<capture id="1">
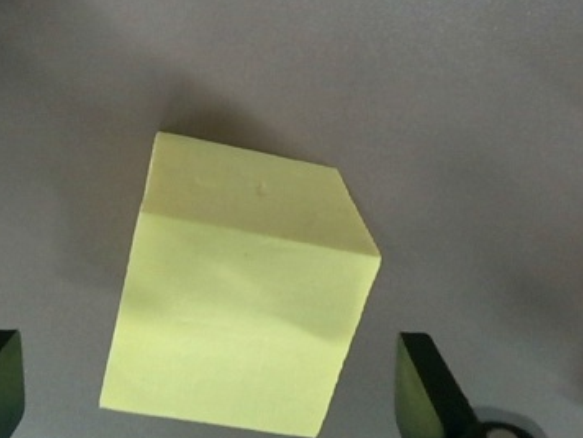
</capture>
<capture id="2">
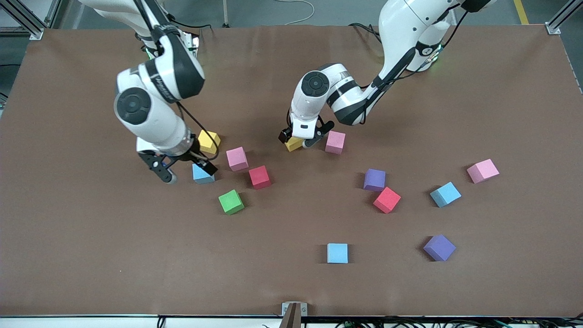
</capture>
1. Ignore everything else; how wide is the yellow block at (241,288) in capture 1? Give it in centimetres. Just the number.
5.9
